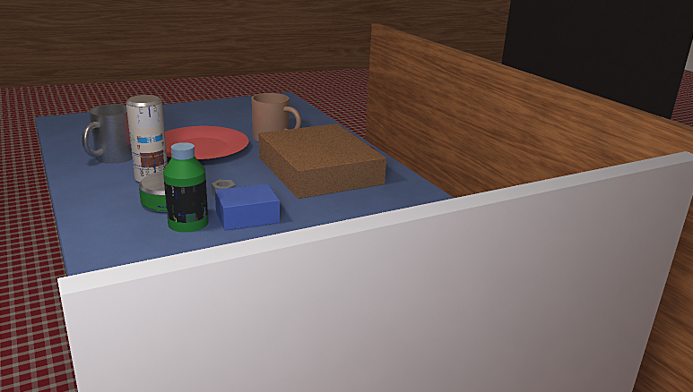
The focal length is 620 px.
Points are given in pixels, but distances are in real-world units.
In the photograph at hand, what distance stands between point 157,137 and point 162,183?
92 mm

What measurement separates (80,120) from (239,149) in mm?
390

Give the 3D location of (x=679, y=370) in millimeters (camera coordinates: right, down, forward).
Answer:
(493, 260, 928)

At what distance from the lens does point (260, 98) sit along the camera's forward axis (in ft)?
3.919

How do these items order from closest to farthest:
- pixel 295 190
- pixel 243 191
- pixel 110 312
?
pixel 110 312 < pixel 243 191 < pixel 295 190

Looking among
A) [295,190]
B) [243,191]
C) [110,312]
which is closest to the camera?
[110,312]

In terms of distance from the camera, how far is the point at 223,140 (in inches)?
45.63

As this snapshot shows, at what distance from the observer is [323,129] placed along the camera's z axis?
3.636ft

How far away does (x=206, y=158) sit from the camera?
1046 millimetres

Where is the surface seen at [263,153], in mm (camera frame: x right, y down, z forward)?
(-145, -74, 1073)

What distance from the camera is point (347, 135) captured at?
3.553 feet

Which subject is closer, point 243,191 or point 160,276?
point 160,276

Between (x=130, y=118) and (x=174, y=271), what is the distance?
60.6cm

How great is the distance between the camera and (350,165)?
3.179 feet

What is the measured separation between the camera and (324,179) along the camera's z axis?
0.958 meters

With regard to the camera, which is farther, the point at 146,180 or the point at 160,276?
the point at 146,180

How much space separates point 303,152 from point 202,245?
263 mm

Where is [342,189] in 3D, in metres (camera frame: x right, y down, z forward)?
(-0.006, -0.011, 0.981)

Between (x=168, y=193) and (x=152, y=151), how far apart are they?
0.513 feet

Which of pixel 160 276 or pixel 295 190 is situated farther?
pixel 295 190

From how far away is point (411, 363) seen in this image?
535 mm

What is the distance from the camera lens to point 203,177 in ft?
2.712

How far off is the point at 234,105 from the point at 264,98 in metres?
0.203
